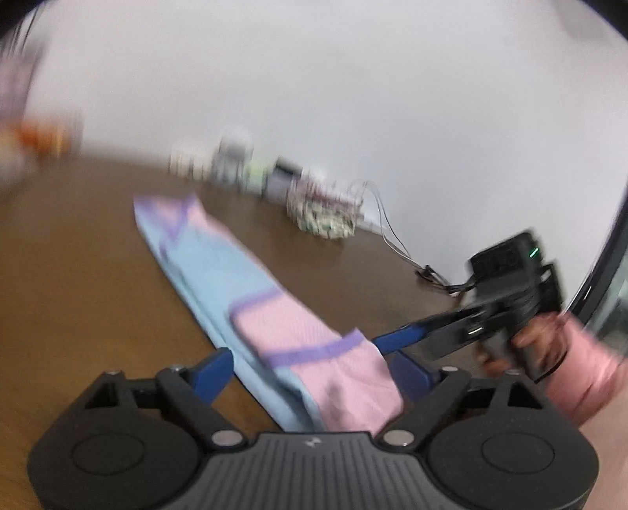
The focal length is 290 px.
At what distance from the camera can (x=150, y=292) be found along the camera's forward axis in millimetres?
249

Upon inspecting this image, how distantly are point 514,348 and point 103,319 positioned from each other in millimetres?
369

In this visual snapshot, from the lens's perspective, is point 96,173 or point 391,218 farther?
point 391,218

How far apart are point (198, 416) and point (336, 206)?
608mm

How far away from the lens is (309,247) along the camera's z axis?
548mm

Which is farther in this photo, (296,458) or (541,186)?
(541,186)

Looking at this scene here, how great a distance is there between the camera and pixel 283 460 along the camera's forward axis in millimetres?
50

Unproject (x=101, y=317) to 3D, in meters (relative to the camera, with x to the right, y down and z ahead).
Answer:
(-0.175, 0.029, 0.191)

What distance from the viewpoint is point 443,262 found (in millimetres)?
1307

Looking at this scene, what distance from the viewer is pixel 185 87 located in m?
0.548

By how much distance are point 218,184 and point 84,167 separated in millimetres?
341

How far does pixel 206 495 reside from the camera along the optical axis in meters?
0.037

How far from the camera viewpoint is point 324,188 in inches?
24.23

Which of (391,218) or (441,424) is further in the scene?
(391,218)

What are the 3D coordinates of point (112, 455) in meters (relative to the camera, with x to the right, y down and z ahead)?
(-0.042, 0.036, 0.041)

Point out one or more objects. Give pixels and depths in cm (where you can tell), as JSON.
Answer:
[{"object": "brown counter", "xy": [79, 274], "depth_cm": 21.3}, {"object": "pink-and-blue garment", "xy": [251, 297]}]

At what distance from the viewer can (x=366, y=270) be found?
1.899ft

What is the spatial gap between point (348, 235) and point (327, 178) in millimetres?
223
